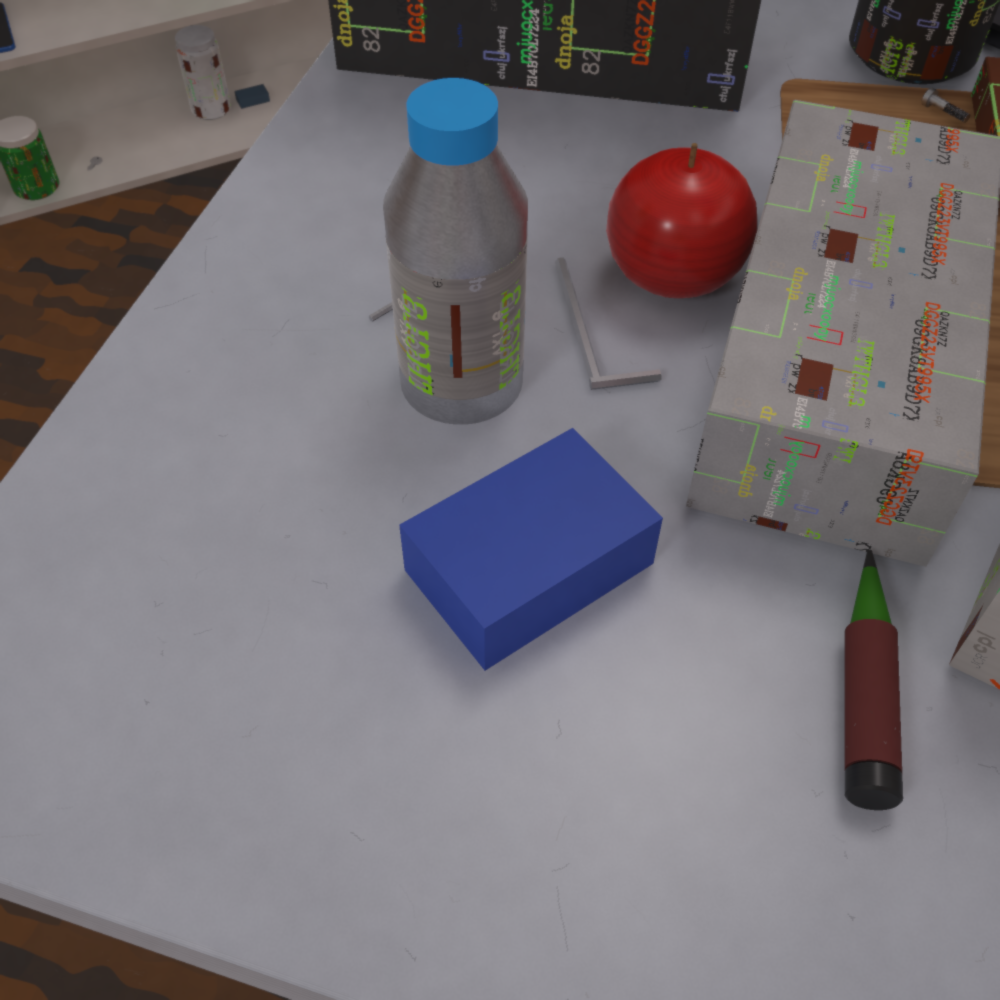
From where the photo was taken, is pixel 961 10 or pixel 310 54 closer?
pixel 961 10

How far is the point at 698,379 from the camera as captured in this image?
464 millimetres

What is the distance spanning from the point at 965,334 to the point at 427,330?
0.196m

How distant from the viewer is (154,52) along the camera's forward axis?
2.024 m

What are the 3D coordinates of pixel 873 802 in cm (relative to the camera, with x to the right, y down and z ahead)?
(11.7, 9.5, 34.5)

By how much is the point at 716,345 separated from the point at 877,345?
0.093 metres

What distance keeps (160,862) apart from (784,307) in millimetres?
286

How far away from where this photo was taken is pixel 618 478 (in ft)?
1.297

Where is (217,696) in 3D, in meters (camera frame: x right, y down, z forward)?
(-0.096, 0.067, 0.374)

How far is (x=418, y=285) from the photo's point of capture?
1.292 feet

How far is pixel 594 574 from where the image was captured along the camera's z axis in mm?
382

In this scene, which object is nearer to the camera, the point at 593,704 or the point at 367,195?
the point at 593,704

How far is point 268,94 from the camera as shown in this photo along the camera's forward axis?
2.070 m

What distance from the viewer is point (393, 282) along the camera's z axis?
1.336ft

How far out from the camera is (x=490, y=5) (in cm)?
55.8

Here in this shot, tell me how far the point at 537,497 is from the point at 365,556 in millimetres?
70

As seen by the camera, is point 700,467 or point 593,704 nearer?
point 593,704

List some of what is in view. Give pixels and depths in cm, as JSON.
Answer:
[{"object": "box", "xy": [859, 337], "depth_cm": 39.7}, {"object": "block", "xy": [529, 546], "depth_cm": 37.7}]
